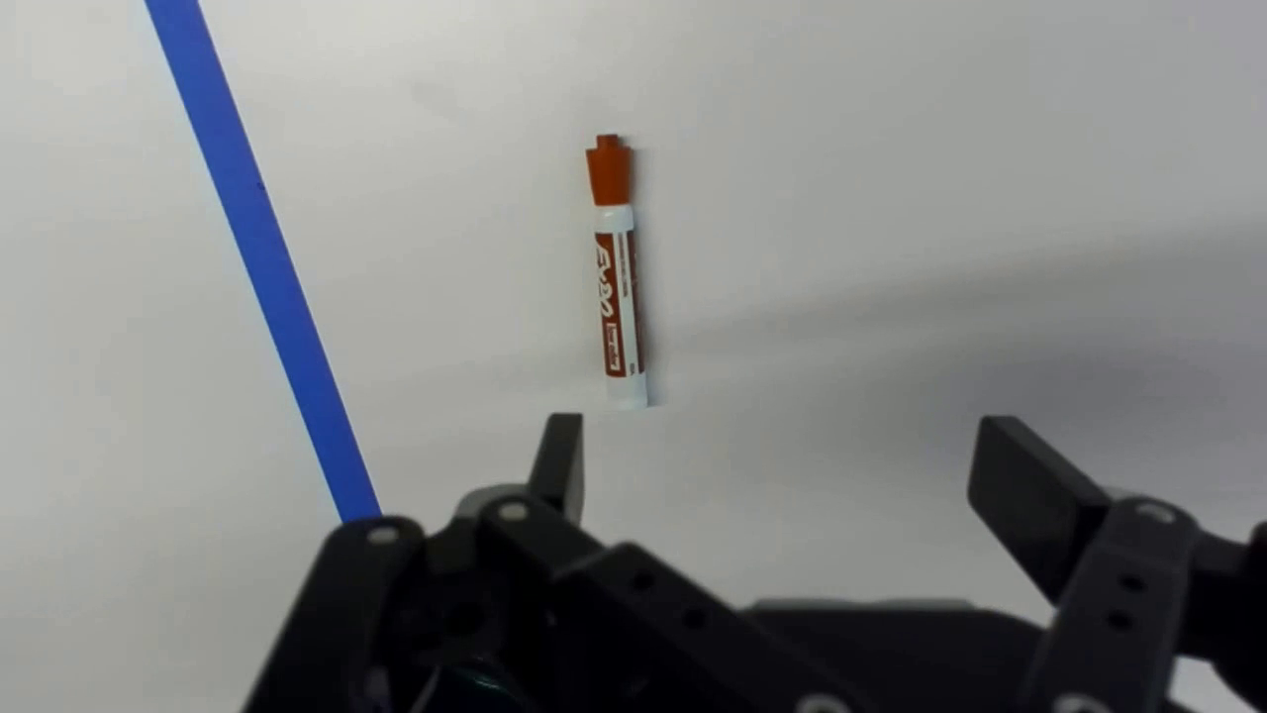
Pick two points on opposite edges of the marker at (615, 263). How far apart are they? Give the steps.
Actual size ≈ 12.2 cm
Edges: (607, 134), (625, 408)
Size in pixels = sqrt((625 - 607)^2 + (408 - 134)^2) = 275 px
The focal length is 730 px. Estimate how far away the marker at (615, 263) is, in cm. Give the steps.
Distance = focal length * actual size / size in pixels = 730 * 12.2 / 275 = 32.4 cm
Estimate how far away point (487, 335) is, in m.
0.341
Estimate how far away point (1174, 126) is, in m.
0.278
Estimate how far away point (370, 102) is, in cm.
30.9
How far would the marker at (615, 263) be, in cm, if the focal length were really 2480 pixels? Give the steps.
Distance = focal length * actual size / size in pixels = 2480 * 12.2 / 275 = 110.0 cm
